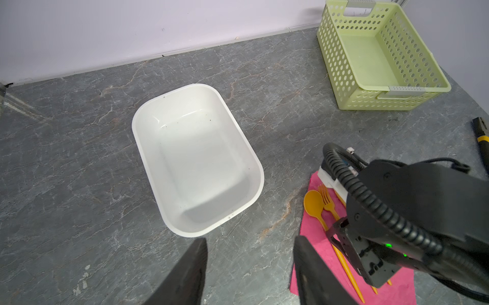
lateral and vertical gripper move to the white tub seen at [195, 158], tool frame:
left by 4.0 inches and down by 3.2 inches
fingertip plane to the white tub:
9.5 inches
